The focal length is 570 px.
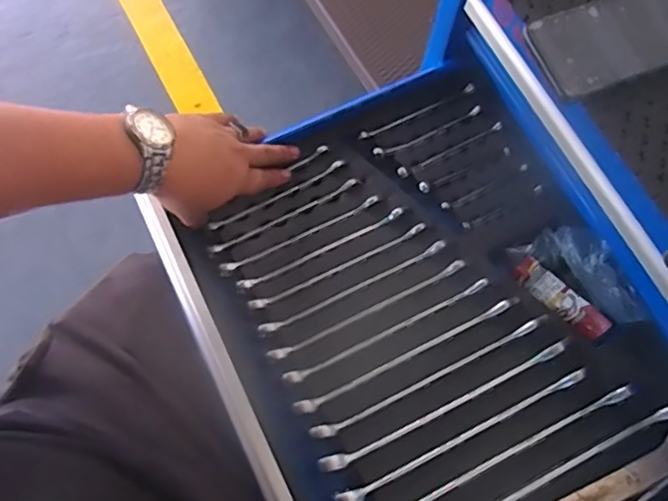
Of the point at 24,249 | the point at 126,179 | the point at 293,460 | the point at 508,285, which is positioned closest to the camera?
the point at 126,179

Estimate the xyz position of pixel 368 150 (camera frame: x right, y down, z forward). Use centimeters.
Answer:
(3.7, -10.7, 61.6)

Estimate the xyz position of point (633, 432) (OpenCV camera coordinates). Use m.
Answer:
(0.266, 0.162, 0.516)

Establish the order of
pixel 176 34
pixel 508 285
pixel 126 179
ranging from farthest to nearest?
pixel 176 34
pixel 508 285
pixel 126 179

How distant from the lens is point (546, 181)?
593 mm

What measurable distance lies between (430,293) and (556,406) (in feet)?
0.498

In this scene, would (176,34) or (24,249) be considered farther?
(176,34)

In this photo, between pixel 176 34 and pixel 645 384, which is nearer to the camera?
pixel 645 384

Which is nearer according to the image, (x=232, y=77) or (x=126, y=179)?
(x=126, y=179)

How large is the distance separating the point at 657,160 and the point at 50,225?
138.8cm

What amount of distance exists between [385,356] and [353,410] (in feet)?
0.188

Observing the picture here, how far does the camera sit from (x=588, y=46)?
1.479 feet

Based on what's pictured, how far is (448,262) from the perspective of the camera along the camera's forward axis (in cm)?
56.6

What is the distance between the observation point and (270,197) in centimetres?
59.1

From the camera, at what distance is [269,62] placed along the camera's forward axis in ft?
5.204

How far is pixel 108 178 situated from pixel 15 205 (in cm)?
6.7

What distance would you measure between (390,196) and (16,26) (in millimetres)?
1551

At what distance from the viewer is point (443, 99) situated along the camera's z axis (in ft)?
2.055

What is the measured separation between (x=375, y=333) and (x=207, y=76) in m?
1.276

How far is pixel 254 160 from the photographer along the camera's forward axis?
1.812 feet

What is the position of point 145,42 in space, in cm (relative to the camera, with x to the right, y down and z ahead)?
(-52.7, -58.3, 159.9)

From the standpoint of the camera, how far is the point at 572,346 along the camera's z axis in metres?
0.537

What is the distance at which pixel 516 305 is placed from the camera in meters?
0.550
